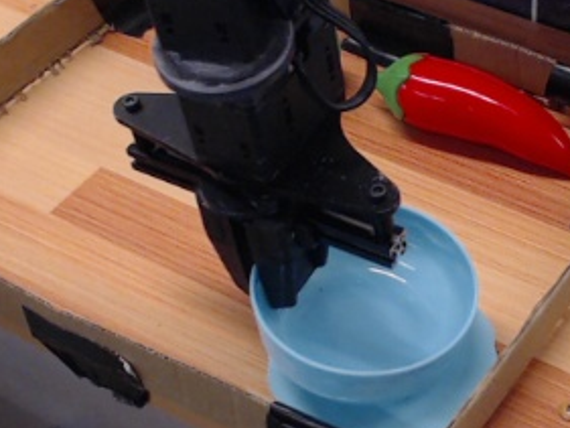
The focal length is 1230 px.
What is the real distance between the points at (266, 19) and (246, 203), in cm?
8.1
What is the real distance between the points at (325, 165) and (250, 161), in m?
0.024
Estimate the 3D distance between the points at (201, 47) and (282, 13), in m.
0.025
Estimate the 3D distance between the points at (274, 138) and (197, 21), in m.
0.048
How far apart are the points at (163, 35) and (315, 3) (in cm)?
4.7
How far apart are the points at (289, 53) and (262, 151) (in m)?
0.033
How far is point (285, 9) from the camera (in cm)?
32.5
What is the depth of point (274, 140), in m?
0.361
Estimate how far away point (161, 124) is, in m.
0.389
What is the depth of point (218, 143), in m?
0.365
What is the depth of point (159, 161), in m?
0.405
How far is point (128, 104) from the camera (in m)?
0.395
